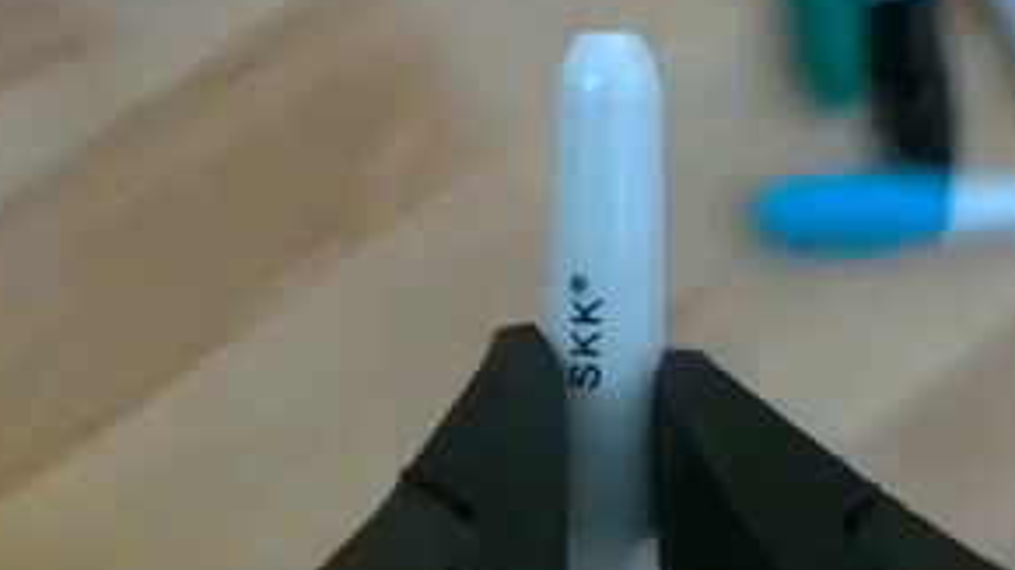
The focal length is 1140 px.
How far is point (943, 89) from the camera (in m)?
0.21
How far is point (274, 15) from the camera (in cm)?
19.5
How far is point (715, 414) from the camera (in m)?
0.09
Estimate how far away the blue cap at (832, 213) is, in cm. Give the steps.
True span ≈ 3.6 cm
Opposite edges: (754, 213), (946, 213)
Span in pixels = 946 − 754 = 192 px
Distance = focal length × true span ÷ span in pixels = 1140 × 3.6 ÷ 192 = 21.4 cm
